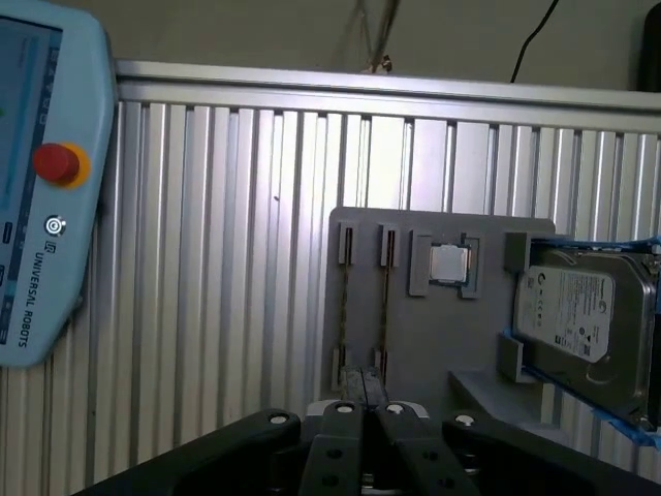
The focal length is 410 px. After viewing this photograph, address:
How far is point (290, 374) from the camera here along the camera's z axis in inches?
14.73

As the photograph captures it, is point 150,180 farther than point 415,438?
Yes

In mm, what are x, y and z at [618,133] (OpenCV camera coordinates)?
(268, -110, 377)

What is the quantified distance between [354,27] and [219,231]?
2.663 ft

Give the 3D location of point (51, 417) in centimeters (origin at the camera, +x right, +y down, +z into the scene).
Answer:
(-25.9, 15.3, 37.4)

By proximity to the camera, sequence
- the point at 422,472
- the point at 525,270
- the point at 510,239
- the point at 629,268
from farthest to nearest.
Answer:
the point at 510,239, the point at 525,270, the point at 629,268, the point at 422,472

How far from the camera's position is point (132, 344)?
0.370 metres

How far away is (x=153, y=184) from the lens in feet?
1.193

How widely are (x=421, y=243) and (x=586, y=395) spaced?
0.164 m

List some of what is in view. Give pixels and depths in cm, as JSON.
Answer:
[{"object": "light-blue teach pendant", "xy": [40, 187], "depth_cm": 32.5}, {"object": "silver hard drive", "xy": [585, 310], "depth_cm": 27.5}, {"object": "grey parts holder", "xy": [434, 336], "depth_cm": 36.9}, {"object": "small square chip", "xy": [448, 265], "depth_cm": 35.9}]

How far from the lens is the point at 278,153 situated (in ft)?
1.205

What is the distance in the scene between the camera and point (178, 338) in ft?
1.219

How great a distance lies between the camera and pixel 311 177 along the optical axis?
0.368 m

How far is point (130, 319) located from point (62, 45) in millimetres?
232

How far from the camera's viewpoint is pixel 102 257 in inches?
14.40

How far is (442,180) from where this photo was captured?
1.215 feet

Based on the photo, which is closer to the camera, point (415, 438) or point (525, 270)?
point (415, 438)

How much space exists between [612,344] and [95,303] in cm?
40.7
